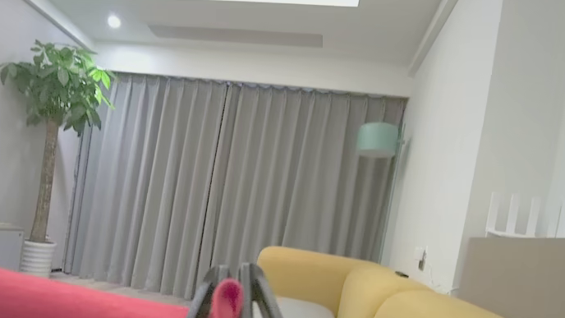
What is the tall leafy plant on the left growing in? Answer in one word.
Pot

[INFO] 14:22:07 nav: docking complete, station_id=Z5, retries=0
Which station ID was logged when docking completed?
Z5

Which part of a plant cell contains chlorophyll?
The chloroplasts

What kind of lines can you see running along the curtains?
The curtains have vertical folds running from top to bottom.

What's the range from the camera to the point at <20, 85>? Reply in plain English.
Roughly 2.97 m.

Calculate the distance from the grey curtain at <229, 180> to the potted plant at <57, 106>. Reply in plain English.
It's about 1.54 m.

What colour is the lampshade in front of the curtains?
Teal green

